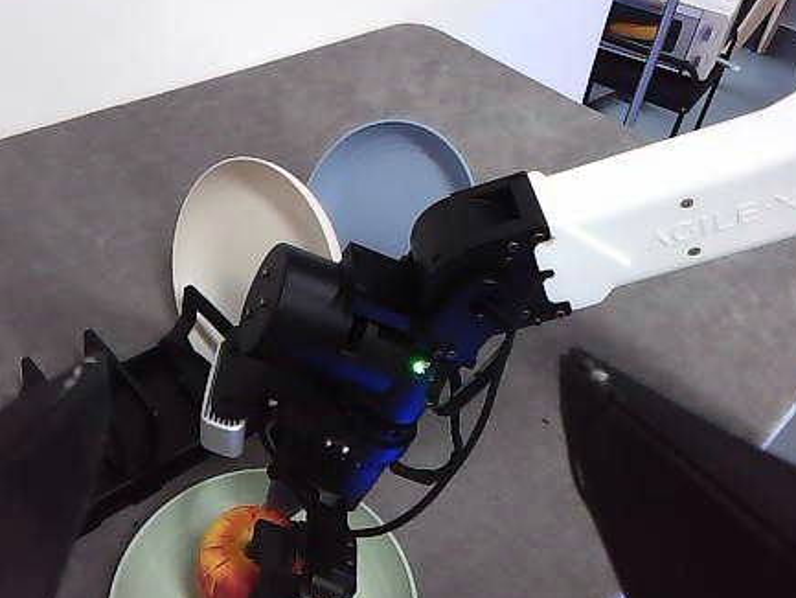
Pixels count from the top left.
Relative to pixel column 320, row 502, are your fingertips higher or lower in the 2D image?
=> higher
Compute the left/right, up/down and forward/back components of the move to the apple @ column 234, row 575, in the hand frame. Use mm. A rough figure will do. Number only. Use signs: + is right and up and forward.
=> [-61, -312, 283]
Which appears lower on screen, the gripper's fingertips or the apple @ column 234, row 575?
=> the apple @ column 234, row 575
